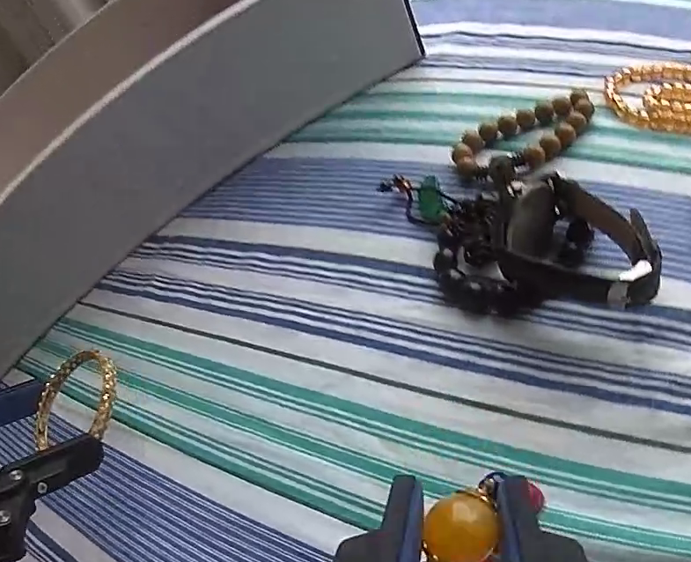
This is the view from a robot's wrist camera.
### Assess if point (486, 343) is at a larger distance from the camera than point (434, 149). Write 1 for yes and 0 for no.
0

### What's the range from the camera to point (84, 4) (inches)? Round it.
30

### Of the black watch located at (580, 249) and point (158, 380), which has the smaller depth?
black watch located at (580, 249)

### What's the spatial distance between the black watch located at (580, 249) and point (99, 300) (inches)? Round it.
12

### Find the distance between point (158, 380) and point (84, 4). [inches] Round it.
32

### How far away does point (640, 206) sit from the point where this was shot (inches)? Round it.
9

